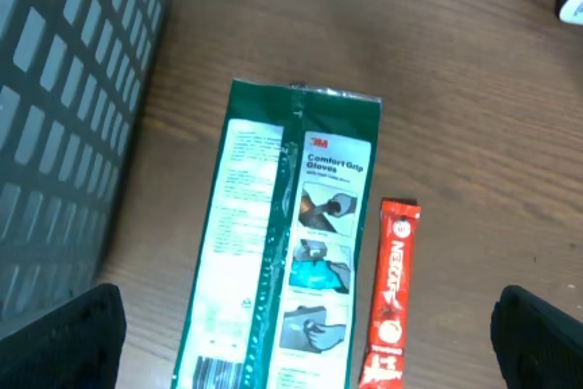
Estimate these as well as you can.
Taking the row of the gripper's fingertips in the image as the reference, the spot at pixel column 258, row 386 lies below it.
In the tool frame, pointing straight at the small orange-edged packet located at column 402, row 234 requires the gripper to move down.
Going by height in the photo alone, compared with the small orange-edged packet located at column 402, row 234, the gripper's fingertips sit lower.
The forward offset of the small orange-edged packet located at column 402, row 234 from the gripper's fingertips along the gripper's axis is 0.234 m.
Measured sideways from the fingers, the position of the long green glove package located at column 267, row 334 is 0.029 m left.
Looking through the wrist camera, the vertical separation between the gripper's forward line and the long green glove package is 0.204 m down.
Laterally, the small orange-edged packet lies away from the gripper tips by 0.083 m right.
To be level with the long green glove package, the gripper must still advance 0.174 m.
